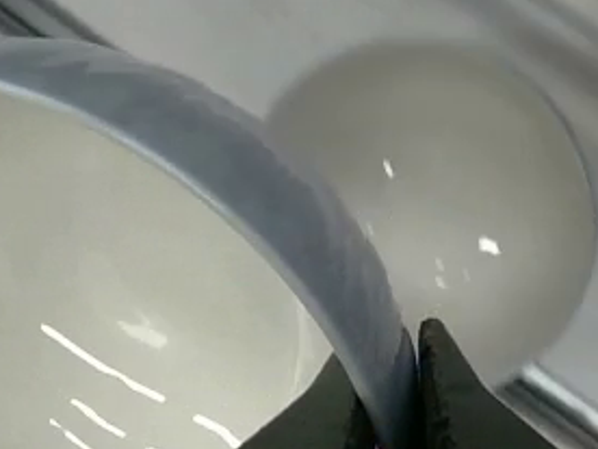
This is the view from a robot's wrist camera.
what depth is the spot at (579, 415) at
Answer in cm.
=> 32.1cm from the camera.
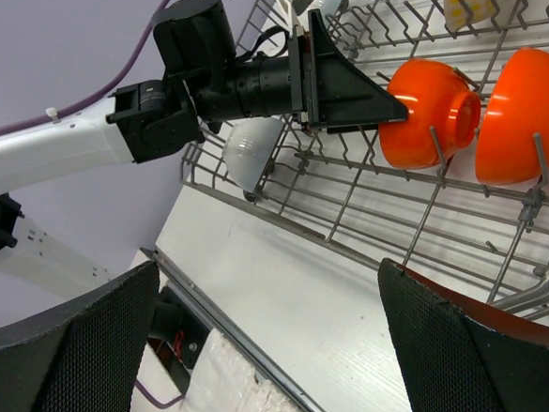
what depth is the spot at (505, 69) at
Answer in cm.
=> 27.1cm from the camera.
